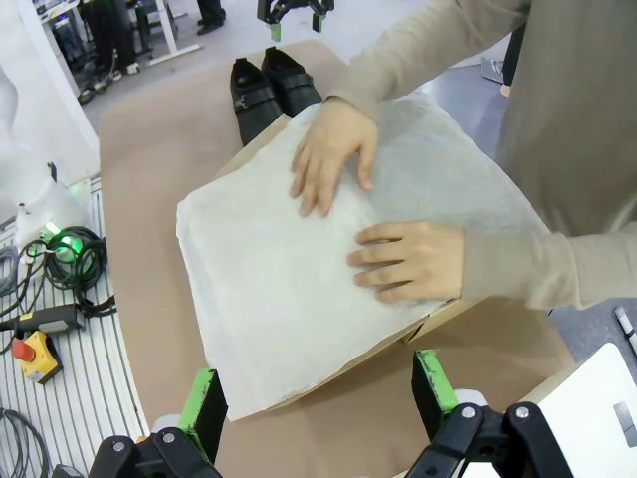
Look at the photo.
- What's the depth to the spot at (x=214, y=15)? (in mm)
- The spot at (x=214, y=15) sits about 2408 mm away.
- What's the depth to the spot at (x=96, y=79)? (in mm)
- The spot at (x=96, y=79) sits about 2172 mm away.
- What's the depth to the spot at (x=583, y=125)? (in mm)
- The spot at (x=583, y=125) sits about 329 mm away.
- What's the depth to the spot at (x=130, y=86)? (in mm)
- The spot at (x=130, y=86) sits about 2175 mm away.
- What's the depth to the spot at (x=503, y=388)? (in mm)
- The spot at (x=503, y=388) sits about 384 mm away.
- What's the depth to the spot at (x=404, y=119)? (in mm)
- The spot at (x=404, y=119) sits about 500 mm away.
